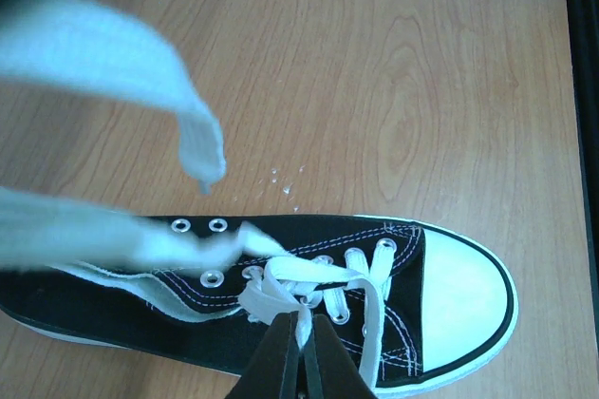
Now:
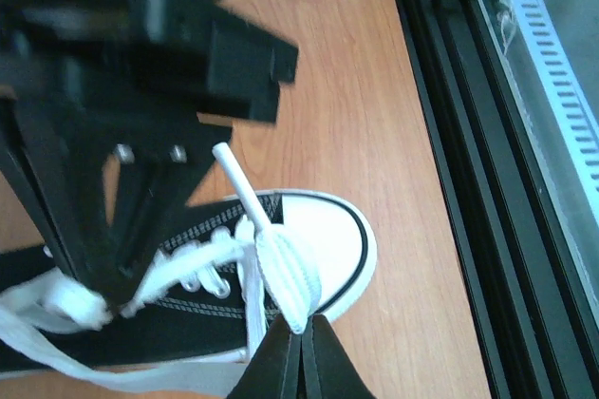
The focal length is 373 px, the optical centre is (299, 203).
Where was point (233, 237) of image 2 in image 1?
[368, 263]
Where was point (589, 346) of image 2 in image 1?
out of view
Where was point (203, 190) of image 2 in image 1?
[329, 200]
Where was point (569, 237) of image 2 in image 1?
out of view
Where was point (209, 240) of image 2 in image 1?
[342, 261]
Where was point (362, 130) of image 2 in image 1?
[509, 181]
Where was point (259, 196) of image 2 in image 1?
[398, 223]
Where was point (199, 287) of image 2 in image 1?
[318, 305]
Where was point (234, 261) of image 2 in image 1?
[363, 289]
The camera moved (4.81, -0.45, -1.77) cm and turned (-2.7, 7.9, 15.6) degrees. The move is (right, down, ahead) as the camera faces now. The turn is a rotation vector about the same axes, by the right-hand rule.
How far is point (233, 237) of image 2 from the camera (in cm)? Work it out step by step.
Same point in image 1: (368, 263)
Lens distortion: small
Without the rotation = (368, 263) rotated by (2.7, -7.9, -15.6) degrees = (327, 231)
Disparity in x = 327 - 233 = 94 px
Pixels from centre = 327 - 299 = 28 px
Depth = (focal length · move right - pixels from centre · move ahead) / disparity = (373 · 4.81 - 28 · (-1.77)) / 94 = (1794.13 - (-49.56)) / 94 = 1843.69 / 94 = 19.6 cm
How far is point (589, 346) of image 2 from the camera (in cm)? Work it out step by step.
Same point in image 1: out of view, so can't triangulate
Depth by eye ≈ 24.4 cm
